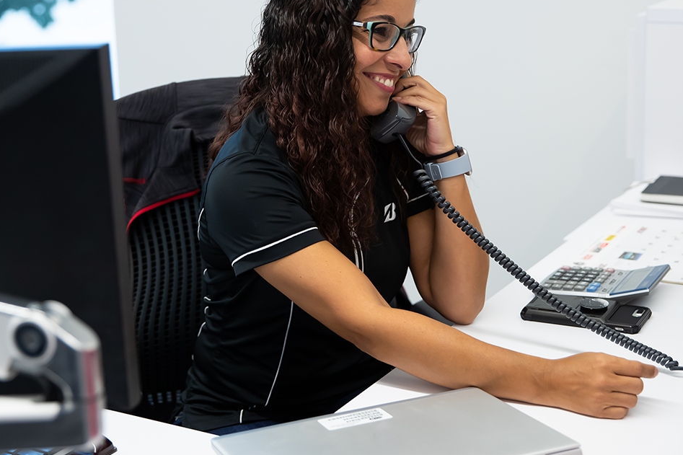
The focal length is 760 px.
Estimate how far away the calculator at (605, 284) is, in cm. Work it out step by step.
Edge pixels: (541, 283), (658, 282)
Real size ≈ 20.3 cm
Apparent size = √((658 − 541)² + (283 − 282)²) = 117 px
Depth = focal length × real size / apparent size = 760 × 20.3 / 117 = 131.9 cm
